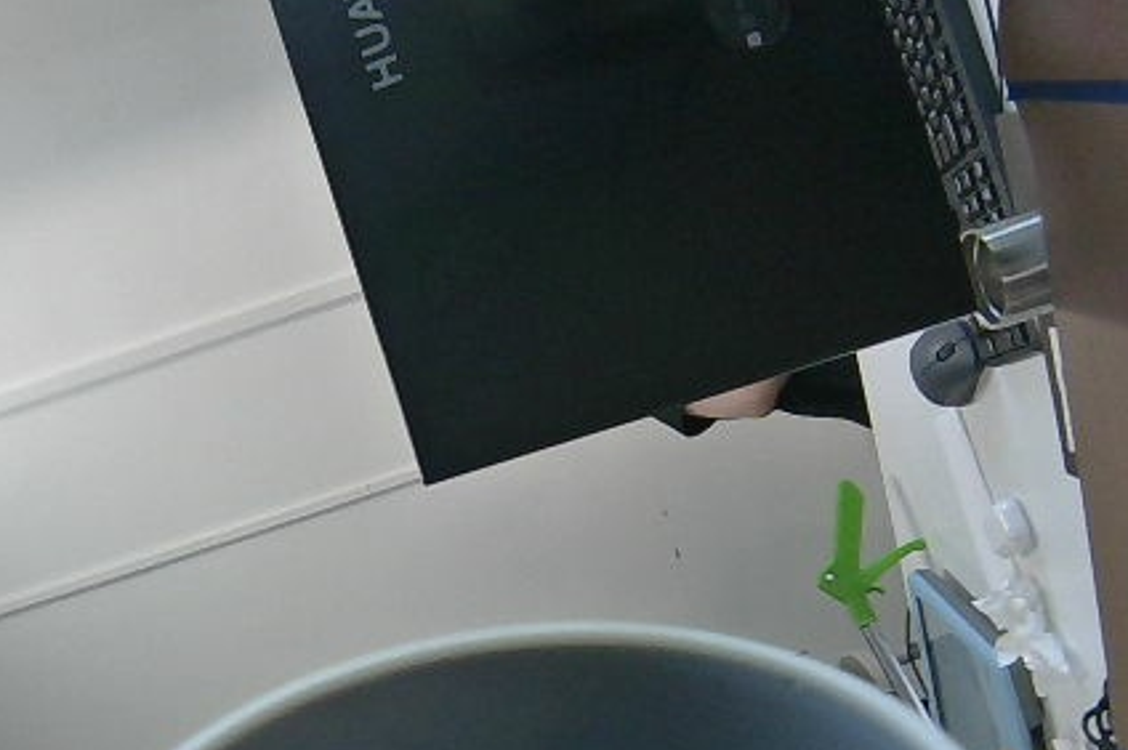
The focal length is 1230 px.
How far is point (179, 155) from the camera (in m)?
2.494
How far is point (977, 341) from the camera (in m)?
0.989
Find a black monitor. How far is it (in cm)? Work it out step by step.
Pixel: (623, 147)
Edge pixels: (337, 198), (881, 24)
Span in the image = sqrt((881 - 337)^2 + (198 - 24)^2) = 571 px
Real span: about 31.4 cm
Depth = focal length * real span / span in the image = 1230 * 31.4 / 571 = 67.6 cm
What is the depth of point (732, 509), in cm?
272.5
